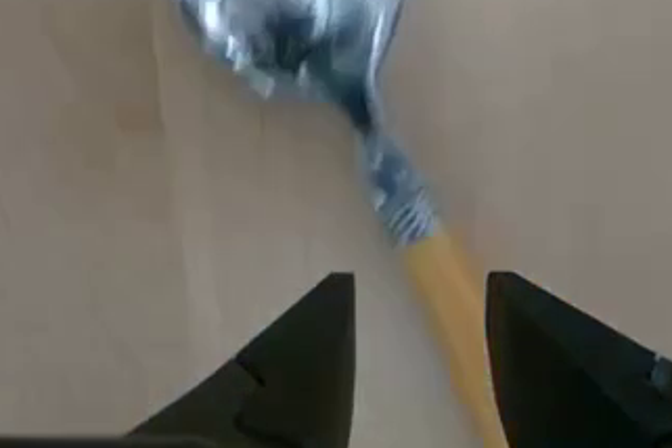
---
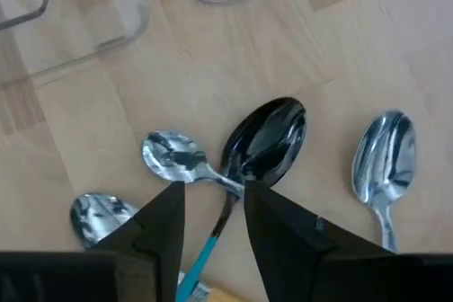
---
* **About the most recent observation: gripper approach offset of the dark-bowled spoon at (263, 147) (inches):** 2.2
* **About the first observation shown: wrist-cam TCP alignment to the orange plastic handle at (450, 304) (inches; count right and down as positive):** (0.5, 1.0)
